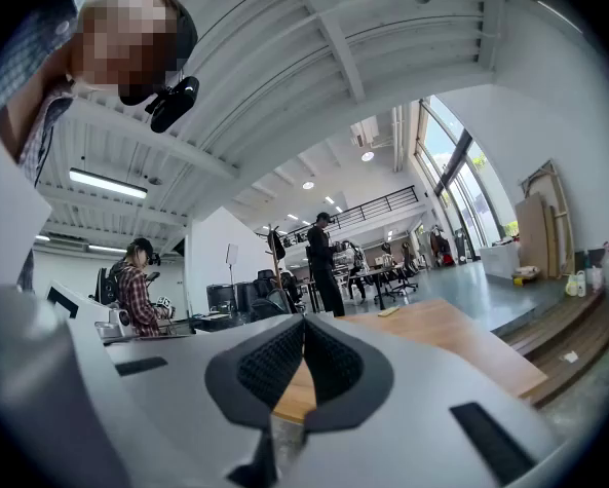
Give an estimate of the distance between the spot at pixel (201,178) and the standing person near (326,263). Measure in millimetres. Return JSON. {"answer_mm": 2318}
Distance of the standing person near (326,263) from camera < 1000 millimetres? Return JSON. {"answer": false}
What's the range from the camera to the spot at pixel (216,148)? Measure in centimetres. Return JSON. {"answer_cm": 167.4}
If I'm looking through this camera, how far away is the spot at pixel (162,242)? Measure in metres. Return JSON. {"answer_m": 3.474}
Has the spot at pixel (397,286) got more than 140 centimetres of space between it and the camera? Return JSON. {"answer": true}
